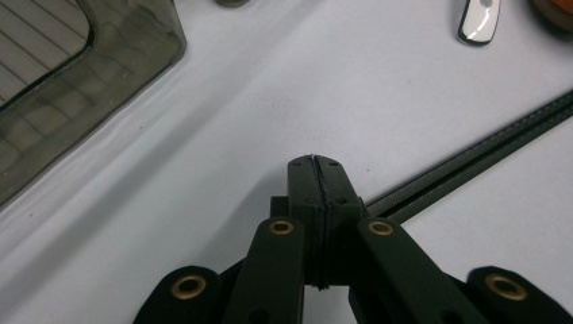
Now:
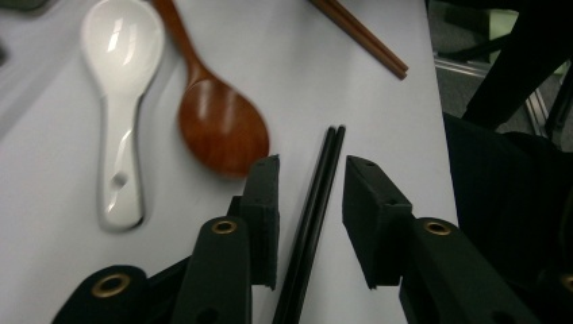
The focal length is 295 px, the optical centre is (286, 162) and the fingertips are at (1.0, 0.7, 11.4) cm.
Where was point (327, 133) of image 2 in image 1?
out of view
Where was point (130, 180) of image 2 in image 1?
[497, 4]
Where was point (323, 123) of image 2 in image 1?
out of view
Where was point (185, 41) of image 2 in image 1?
out of view
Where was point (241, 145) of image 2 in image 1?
out of view
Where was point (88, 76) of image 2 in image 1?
out of view
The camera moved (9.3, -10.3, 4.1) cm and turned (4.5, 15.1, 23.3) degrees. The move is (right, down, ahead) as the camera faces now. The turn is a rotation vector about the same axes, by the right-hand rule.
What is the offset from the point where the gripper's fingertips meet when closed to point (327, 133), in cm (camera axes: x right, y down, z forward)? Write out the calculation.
In image 1: out of view, so can't triangulate
Depth ≈ 16.9 cm
Right of the camera = (x − centre x) × depth ÷ focal length = (327 − 286) × 16.9 ÷ 295 = 2.3 cm
Down from the camera = (y − centre y) × depth ÷ focal length = (133 − 162) × 16.9 ÷ 295 = -1.7 cm
Offset = (right, down, depth) − fingertips = (2.3, -1.7, 16.9) − (1.0, 0.7, 11.4) = (1.3, -2.4, 5.5) cm
Would the fingertips close on that exact spot? no
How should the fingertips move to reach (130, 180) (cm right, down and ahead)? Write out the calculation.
In image 1: (497, 4)
Lens distortion: small
Without the rotation = (497, 4) rotated by (-4.5, -15.1, -23.3) degrees = (332, 2)
Parallax in x = 332 − 130 = 202 px
Pixels from centre = 332 − 286 = 46 px
Depth = (focal length × move right − pixels from centre × move ahead) ÷ parallax = (295 × 9.3 − 46 × 4.1) ÷ 202 = (2743.5 − 188.6) ÷ 202 = 2554.9 ÷ 202 = 12.6 cm
Right of the camera = (x − centre x) × depth ÷ focal length = (130 − 286) × 12.6 ÷ 295 = -6.7 cm
Down from the camera = (y − centre y) × depth ÷ focal length = (180 − 162) × 12.6 ÷ 295 = 0.8 cm
Offset = (right, down, depth) − fingertips = (-6.7, 0.8, 12.6) − (1.0, 0.7, 11.4) = (-7.7, 0.1, 1.2) cm
Would the fingertips close on that exact spot? no
